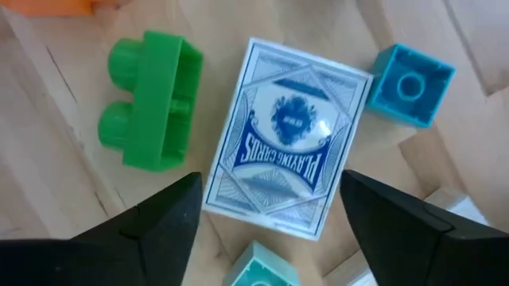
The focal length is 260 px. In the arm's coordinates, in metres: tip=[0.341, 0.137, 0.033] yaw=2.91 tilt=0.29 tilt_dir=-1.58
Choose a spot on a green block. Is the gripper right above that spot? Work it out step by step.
Green block: at (151, 100)
Going straight down, the gripper lands at: (277, 173)
Error right in the picture ≈ -0.057 m
Error up in the picture ≈ 0.037 m
Picture right, in the arm's axes = (cos(yaw), sin(yaw)) = (cos(2.91), sin(2.91)) = (-0.973, 0.230)
Picture up, in the arm's axes = (-sin(yaw), cos(yaw)) = (-0.230, -0.973)
Move = error right × picture right + error up × picture up = -0.057 × (-0.973, 0.230) + 0.037 × (-0.230, -0.973) = (0.047, -0.049) m
New position = tip + move = (0.341, 0.137) + (0.047, -0.049) = (0.388, 0.088) m
Distance to move = √(0.047² + (-0.049)²) = 0.068 m
Lined up (within 0.02 m)? 0.068 ≥ 0.02, so no
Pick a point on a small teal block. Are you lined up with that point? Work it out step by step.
Small teal block: at (412, 86)
Going straight down, the gripper lands at: (277, 173)
Error right in the picture ≈ 0.066 m
Error up in the picture ≈ 0.044 m
Picture right, in the arm's axes = (cos(yaw), sin(yaw)) = (cos(2.91), sin(2.91)) = (-0.973, 0.230)
Picture up, in the arm's axes = (-sin(yaw), cos(yaw)) = (-0.230, -0.973)
Move = error right × picture right + error up × picture up = 0.066 × (-0.973, 0.230) + 0.044 × (-0.230, -0.973) = (-0.074, -0.028) m
New position = tip + move = (0.341, 0.137) + (-0.074, -0.028) = (0.267, 0.109) m
Distance to move = √((-0.074)² + (-0.028)²) = 0.079 m
Lined up (within 0.02 m)? 0.079 ≥ 0.02, so no
